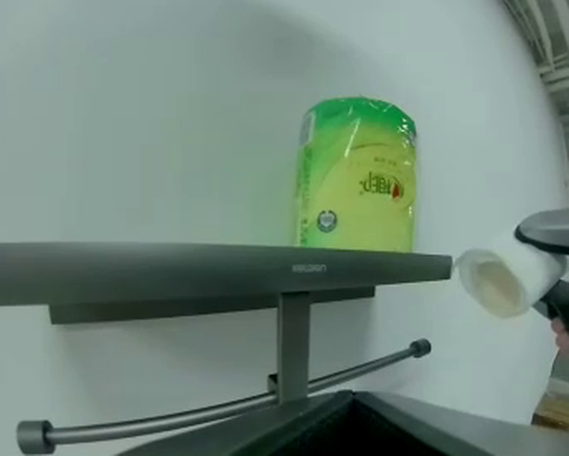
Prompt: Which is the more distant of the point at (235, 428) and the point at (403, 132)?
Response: point at (403, 132)

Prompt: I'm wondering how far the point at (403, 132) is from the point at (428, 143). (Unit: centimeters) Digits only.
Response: 19.8

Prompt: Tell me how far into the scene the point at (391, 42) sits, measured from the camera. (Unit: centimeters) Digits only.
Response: 29.4

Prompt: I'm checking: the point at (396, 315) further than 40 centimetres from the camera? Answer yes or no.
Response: No

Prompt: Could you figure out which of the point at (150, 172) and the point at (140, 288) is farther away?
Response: point at (150, 172)

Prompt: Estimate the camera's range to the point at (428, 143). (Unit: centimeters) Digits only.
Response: 30.7

